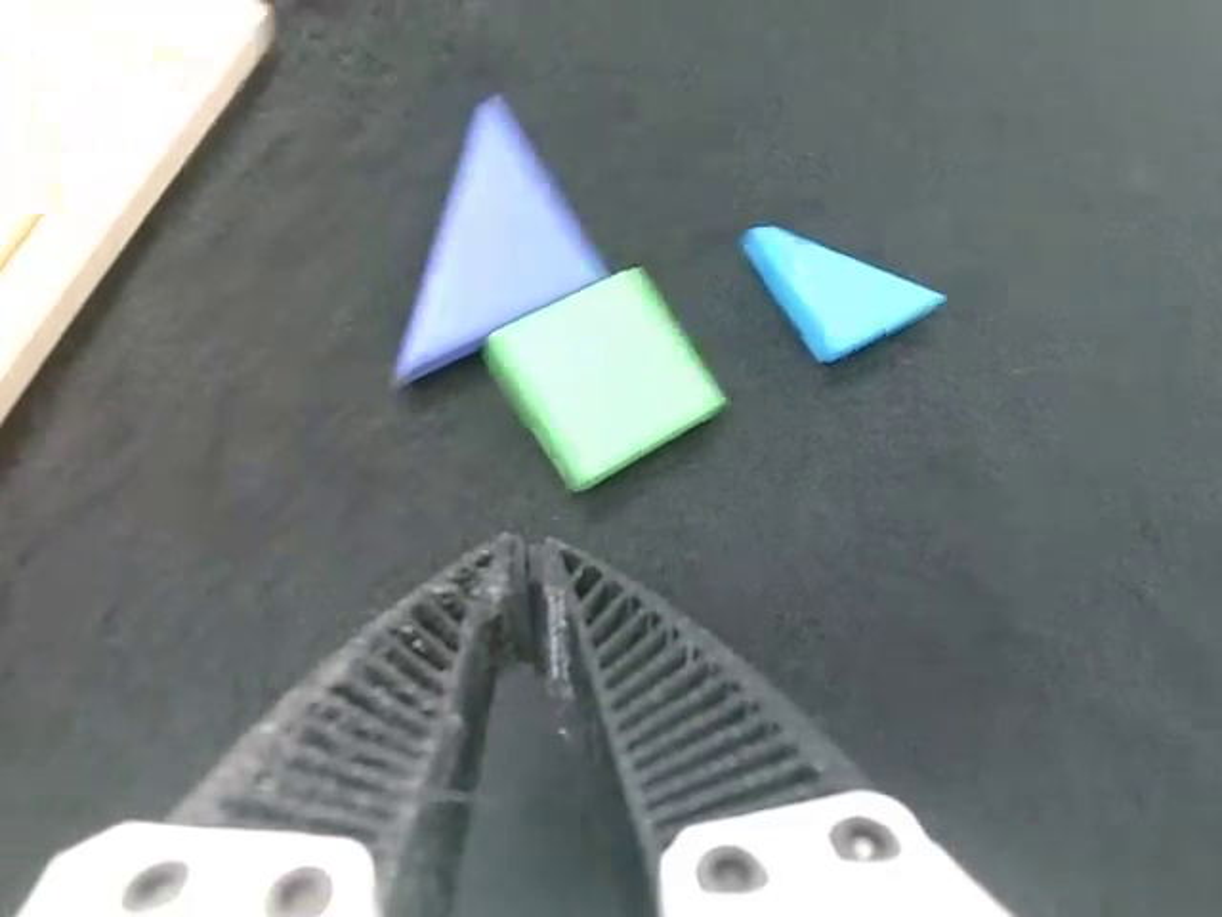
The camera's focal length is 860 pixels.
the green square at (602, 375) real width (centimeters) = 3.8
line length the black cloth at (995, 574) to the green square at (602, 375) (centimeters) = 9.8
